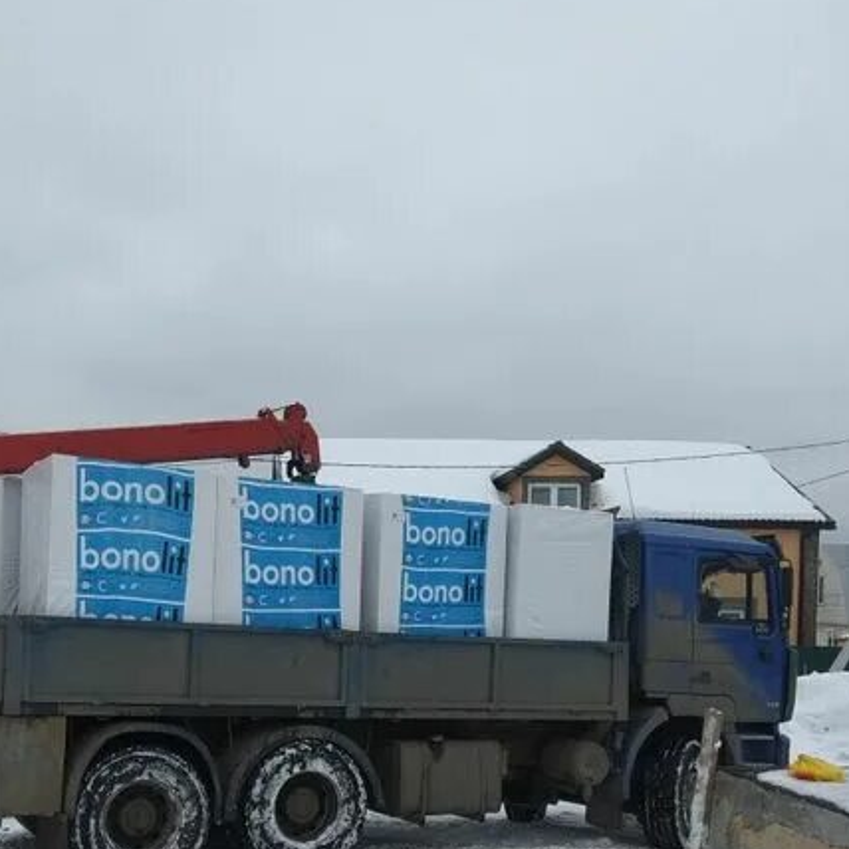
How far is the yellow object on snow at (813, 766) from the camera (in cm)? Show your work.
Edges: (788, 766), (845, 777)
Real size ≈ 35.4 cm
Apparent size = sqrt((845 - 788)^2 + (777 - 766)^2) = 58 px
Focal length ≈ 1160 px
Distance = focal length * real size / apparent size = 1160 * 35.4 / 58 = 708.0 cm
